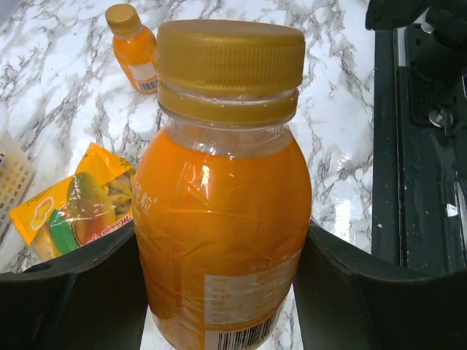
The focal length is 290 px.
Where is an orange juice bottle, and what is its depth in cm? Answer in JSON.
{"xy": [222, 187], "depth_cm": 7.4}
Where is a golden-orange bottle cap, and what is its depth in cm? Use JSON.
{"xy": [122, 17], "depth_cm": 35.6}
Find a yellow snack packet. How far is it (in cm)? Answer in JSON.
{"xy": [83, 208], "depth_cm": 29.7}
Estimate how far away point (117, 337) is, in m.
0.092
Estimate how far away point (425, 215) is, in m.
0.338
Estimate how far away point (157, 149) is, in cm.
8.3
